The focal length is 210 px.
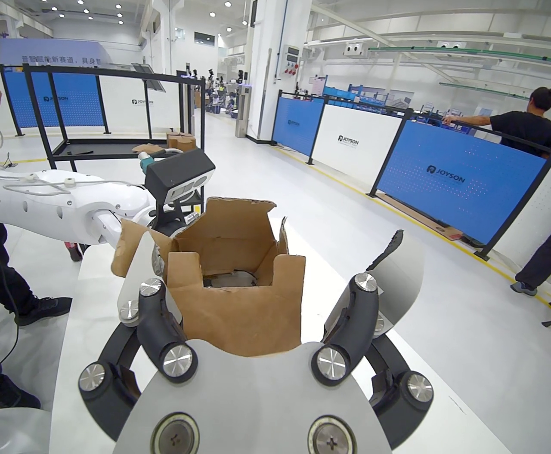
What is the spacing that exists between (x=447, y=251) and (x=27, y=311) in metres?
3.086

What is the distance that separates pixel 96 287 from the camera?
429 millimetres

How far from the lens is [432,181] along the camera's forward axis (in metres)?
2.241

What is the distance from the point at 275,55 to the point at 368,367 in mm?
4399

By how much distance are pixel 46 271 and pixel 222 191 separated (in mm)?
1559

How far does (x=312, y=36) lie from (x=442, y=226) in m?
5.502

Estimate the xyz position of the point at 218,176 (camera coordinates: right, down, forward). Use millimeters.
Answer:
(-528, -628, 2700)

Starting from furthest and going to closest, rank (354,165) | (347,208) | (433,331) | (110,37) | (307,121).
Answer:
(110,37)
(307,121)
(354,165)
(347,208)
(433,331)

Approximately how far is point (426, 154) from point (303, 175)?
1.582 metres

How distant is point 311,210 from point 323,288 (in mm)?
1837

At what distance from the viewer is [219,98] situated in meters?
4.989

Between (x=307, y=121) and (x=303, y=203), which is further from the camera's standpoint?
(x=307, y=121)

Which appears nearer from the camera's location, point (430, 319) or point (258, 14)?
point (430, 319)

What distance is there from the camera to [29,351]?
83.3 cm

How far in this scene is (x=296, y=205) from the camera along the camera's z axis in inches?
91.44

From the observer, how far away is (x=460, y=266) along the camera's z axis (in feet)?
5.763

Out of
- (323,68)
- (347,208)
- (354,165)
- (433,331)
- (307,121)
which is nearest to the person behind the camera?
(433,331)

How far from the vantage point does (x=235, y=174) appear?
2.817 metres

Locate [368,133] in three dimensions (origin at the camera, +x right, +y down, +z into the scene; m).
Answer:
(1.513, -1.272, 2.749)

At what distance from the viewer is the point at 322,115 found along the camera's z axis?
3.270 m

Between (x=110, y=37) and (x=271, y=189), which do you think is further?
(x=110, y=37)

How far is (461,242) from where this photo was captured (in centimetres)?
213.2

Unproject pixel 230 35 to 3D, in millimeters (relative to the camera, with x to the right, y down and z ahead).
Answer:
(-619, -4432, 4588)
